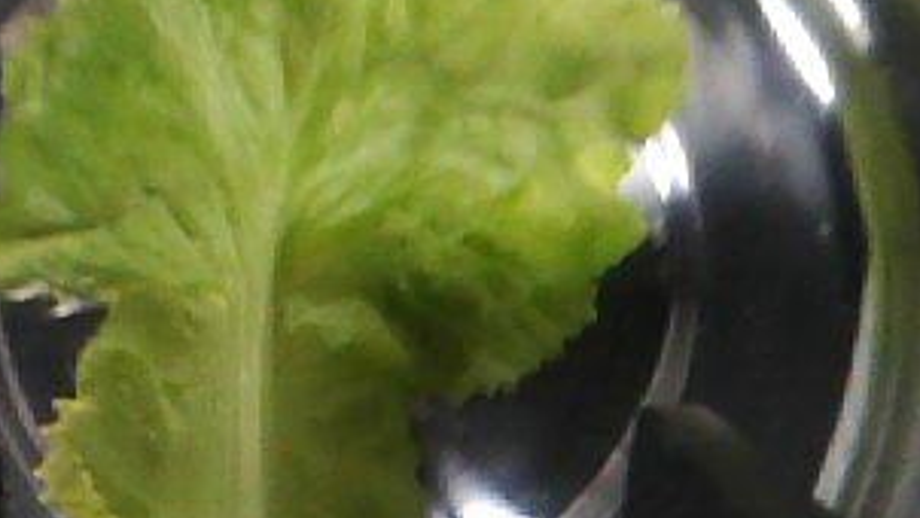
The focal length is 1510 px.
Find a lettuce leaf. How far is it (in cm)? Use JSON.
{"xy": [330, 117], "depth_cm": 26.9}
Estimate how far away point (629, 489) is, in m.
0.120
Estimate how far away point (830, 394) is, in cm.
26.3
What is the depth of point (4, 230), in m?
0.273
